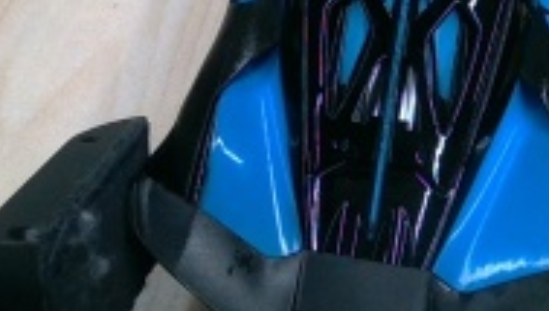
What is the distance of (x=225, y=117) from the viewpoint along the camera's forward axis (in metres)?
0.090

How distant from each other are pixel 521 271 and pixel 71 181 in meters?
0.055

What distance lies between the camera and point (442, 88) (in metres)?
0.086

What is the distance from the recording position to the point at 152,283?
120 millimetres

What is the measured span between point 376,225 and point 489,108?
0.90 inches

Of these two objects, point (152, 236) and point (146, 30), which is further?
point (146, 30)

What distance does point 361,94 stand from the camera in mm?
87

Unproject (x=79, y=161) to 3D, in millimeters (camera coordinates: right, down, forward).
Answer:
(-24, 1, 81)

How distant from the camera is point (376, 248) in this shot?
79mm

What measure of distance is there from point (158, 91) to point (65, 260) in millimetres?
71

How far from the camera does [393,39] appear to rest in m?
0.089

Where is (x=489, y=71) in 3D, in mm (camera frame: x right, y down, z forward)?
(30, -12, 86)

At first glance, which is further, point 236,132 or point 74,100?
point 74,100

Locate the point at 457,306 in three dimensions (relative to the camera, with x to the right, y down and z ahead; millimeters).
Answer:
(21, 17, 73)

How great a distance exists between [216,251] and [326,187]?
0.054 feet

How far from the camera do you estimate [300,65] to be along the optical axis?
0.091m

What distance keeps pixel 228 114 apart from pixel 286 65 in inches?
0.44

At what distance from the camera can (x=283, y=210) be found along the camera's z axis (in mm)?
83

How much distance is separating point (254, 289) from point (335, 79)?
3.1 cm

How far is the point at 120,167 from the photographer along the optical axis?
83 millimetres

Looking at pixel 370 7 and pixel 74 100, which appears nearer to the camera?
pixel 370 7
